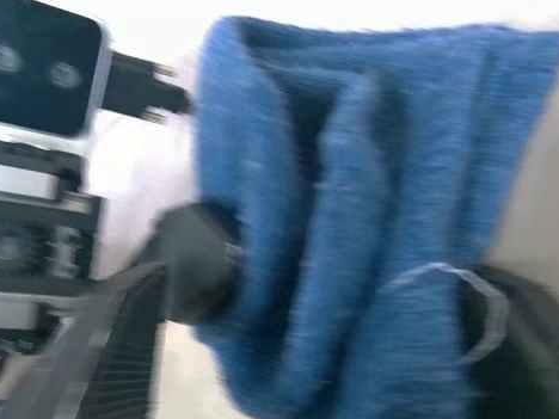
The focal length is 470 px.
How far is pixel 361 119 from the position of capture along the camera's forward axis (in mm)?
85

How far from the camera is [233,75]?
0.096 metres

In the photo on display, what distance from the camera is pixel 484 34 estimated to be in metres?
0.093

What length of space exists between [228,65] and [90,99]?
84 millimetres

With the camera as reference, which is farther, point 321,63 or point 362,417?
point 321,63

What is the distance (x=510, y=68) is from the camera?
91 millimetres

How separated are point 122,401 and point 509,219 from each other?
0.077 m

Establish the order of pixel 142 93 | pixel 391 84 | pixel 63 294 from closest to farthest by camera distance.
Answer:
pixel 391 84
pixel 63 294
pixel 142 93

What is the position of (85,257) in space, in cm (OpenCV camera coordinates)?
(-6.3, 1.5, 14.9)

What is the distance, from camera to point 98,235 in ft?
0.497

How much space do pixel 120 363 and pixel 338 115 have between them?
0.056 metres

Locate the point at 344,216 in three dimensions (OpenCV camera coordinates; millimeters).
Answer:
(11, 1, 81)

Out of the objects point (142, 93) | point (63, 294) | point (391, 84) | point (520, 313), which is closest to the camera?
point (520, 313)

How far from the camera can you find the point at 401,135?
0.299ft

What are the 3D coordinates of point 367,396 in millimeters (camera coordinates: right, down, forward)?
(15, 31, 79)

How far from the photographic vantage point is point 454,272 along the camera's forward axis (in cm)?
8.1

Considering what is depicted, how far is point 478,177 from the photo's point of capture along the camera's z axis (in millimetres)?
89

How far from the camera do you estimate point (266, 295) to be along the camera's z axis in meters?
0.093

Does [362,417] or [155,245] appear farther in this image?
[155,245]

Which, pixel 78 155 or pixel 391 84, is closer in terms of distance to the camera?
pixel 391 84

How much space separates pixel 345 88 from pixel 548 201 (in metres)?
0.043

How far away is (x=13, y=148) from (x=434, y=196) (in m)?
0.125

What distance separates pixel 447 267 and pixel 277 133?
0.038 metres
